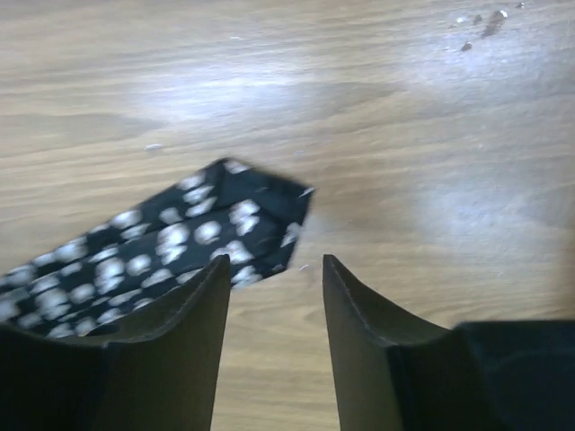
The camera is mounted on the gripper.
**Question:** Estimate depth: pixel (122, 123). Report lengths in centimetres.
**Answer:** 21.1 centimetres

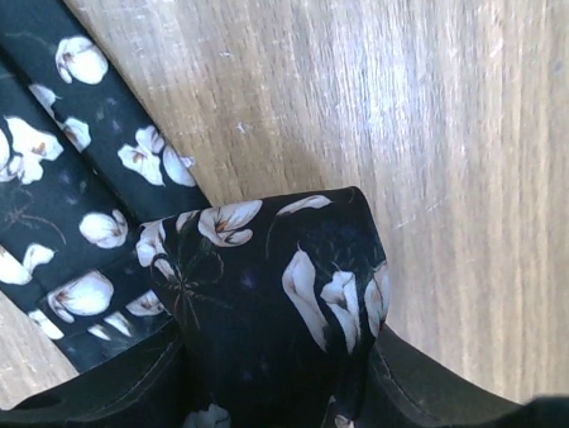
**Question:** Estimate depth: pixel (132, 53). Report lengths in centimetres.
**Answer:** 13.3 centimetres

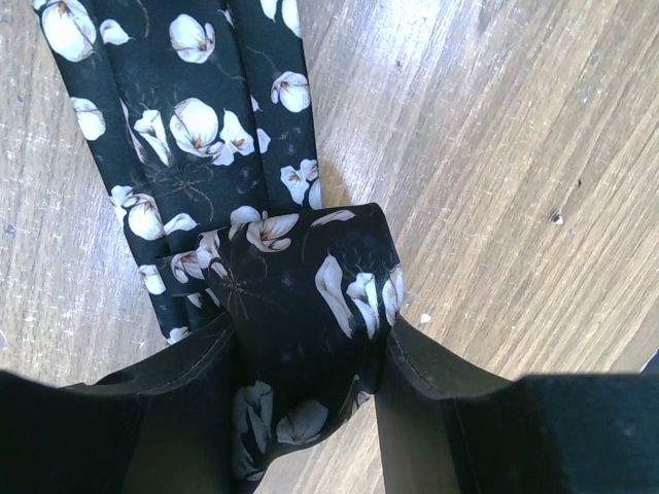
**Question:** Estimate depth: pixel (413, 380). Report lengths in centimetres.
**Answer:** 7.2 centimetres

